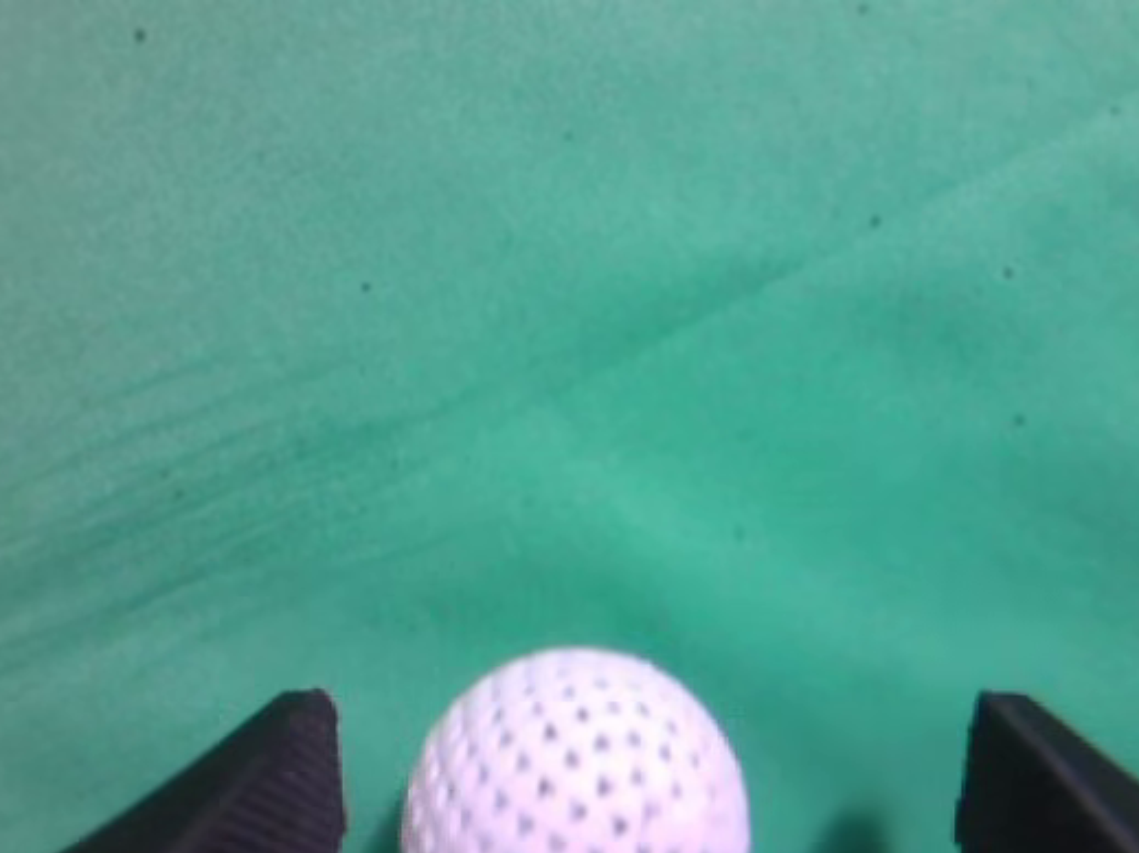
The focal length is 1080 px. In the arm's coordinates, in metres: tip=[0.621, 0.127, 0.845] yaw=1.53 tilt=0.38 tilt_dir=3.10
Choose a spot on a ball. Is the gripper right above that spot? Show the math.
Ball: at (576, 816)
Spot straight below the gripper: (662, 774)
Error right in the image ≈ -0.009 m
Error up in the image ≈ -0.001 m
Image right, in the arm's axes = (cos(yaw), sin(yaw)) = (cos(1.53), sin(1.53)) = (0.041, 0.999)
Image up, in the arm's axes = (-sin(yaw), cos(yaw)) = (-0.999, 0.041)
Move = error right · image right + error up · image up = -0.009 · (0.041, 0.999) + (-0.001) · (-0.999, 0.041) = (0.001, -0.009) m
New position = tip + move = (0.621, 0.127) + (0.001, -0.009) = (0.622, 0.118) m
Length of the move = √(0.001² + (-0.009)²) = 0.009 m
Lined up (within 0.02 m)? 0.009 < 0.02, so yes
